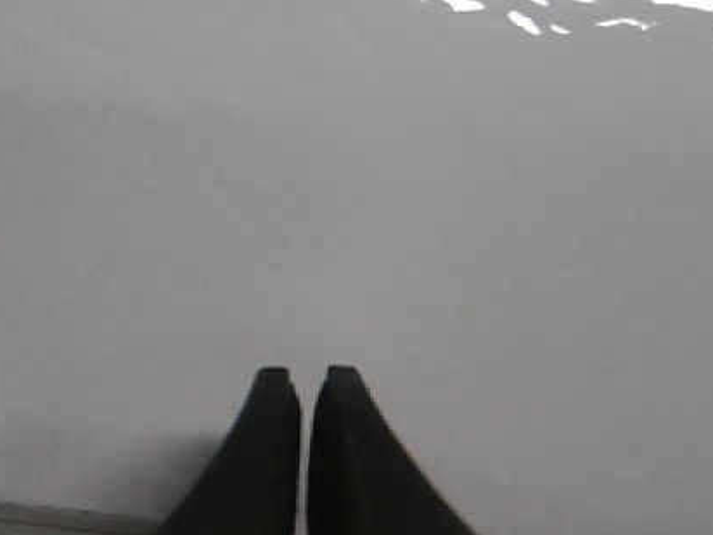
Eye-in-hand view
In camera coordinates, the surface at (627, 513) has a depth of 0.157 meters.
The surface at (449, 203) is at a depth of 0.155 meters.
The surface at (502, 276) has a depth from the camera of 0.156 meters.
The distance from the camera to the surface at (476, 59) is 0.157 meters.
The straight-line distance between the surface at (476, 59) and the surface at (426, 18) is 0.012 meters.
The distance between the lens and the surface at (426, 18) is 0.156 meters.
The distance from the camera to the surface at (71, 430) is 0.146 meters.
